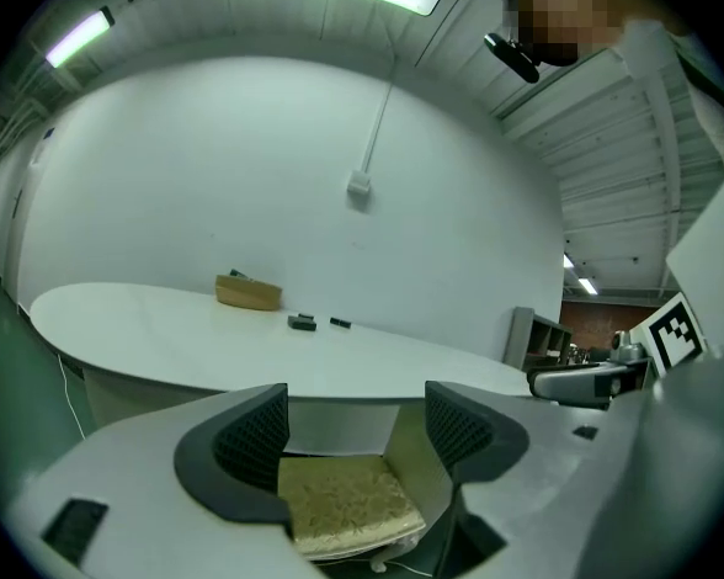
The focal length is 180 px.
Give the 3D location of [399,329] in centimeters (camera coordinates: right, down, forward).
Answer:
(17.6, 18.8, 84.9)

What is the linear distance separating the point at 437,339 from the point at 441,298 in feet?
0.699

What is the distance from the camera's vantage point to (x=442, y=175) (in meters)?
0.922

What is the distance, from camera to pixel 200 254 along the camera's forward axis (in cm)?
63.6

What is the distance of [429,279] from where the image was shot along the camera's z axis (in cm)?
89.0

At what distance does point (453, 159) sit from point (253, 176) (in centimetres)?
111.7

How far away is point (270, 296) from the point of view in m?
0.606

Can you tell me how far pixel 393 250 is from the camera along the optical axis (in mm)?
843

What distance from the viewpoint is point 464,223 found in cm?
95.5

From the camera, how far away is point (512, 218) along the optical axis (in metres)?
1.080

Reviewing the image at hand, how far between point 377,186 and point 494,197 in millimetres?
855

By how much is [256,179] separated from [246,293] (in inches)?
20.66

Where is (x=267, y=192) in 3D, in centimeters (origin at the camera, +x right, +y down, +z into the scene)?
(-40.5, -41.9, 70.6)

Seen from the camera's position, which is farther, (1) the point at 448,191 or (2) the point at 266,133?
(1) the point at 448,191

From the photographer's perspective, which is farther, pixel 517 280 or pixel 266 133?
pixel 517 280

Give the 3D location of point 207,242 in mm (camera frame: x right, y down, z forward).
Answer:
(-650, -205, 644)

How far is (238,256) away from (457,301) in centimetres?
107.4

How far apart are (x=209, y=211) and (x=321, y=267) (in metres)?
0.563

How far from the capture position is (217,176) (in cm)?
64.5

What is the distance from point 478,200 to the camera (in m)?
0.989
